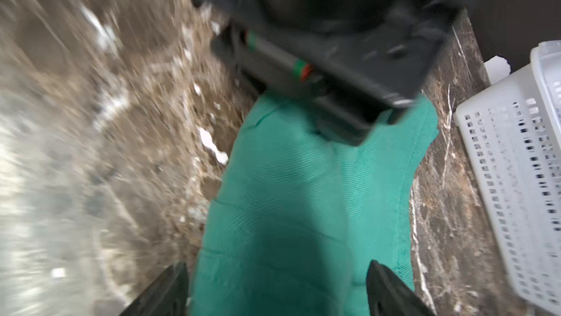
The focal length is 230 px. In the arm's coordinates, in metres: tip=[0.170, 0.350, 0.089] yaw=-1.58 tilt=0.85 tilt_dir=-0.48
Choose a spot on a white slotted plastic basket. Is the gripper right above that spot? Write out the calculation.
White slotted plastic basket: at (531, 124)
Going straight down, the gripper lands at: (226, 246)
Offset right in the picture ≈ 0.316 m
Offset up in the picture ≈ 0.110 m
Picture right, in the arm's axes = (cos(yaw), sin(yaw)) = (cos(-1.58), sin(-1.58)) = (-0.009, -1.000)
Picture up, in the arm's axes = (-sin(yaw), cos(yaw)) = (1.000, -0.009)
Move = offset right × picture right + offset up × picture up = 0.316 × (-0.009, -1.000) + 0.110 × (1.000, -0.009) = (0.107, -0.317) m
Target = tip + move = (0.170, 0.350) + (0.107, -0.317) = (0.277, 0.033) m
Length of the move = √(0.107² + (-0.317)²) = 0.335 m
Lined up (within 0.02 m)? 0.335 ≥ 0.02, so no
